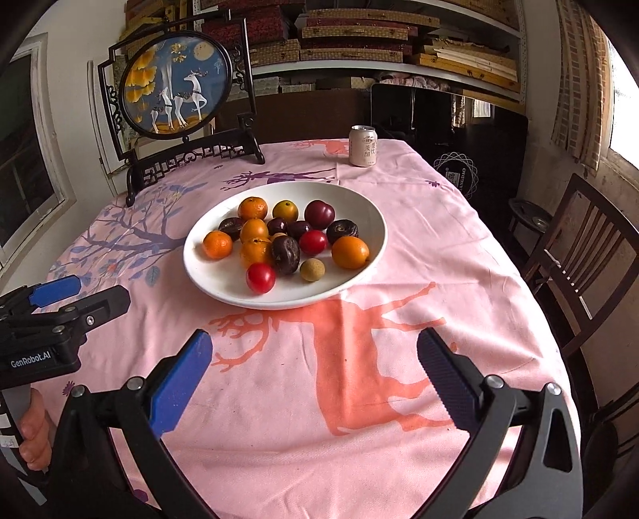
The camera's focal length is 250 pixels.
The depth of pixel (x=324, y=196) is 37.7 cm.
The distance from the camera to pixel (x=328, y=331) is 22.3 cm.
Pixel (x=189, y=216) and pixel (x=441, y=162) sit about 121.3 cm from each other.
From the viewpoint, pixel (x=441, y=162) is farther than pixel (x=189, y=216) by approximately 70.3 cm.
For pixel (x=413, y=101) versus pixel (x=498, y=370), closer to the camera is pixel (x=498, y=370).
The z-distance from the camera to pixel (x=165, y=77) is 39.6 cm.
